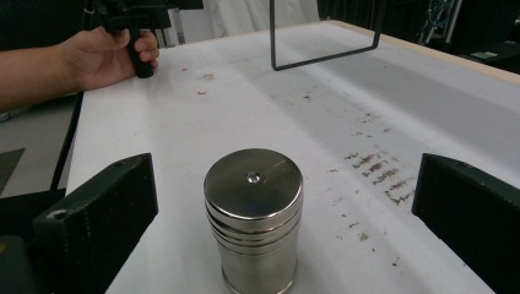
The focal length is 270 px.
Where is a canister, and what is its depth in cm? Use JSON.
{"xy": [253, 219], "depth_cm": 9.4}
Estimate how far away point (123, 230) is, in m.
0.074
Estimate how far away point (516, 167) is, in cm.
21.6
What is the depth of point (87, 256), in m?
0.061
